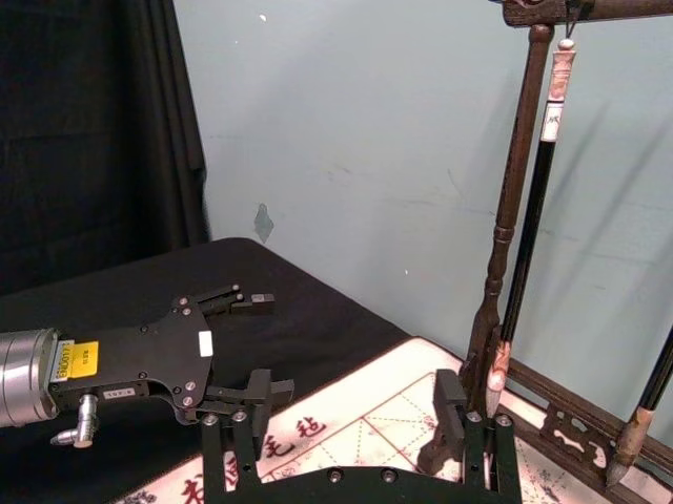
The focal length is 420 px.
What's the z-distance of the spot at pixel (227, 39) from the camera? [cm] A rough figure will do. Looks like 66 cm.
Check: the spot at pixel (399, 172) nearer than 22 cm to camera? no
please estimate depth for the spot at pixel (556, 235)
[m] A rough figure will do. Estimated at 0.34 m.
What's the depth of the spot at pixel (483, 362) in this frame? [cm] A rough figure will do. Estimated at 30 cm.
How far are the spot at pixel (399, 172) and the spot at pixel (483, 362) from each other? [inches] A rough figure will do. Straight line: 9 in.
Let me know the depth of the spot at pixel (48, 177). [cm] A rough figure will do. Its depth is about 75 cm.
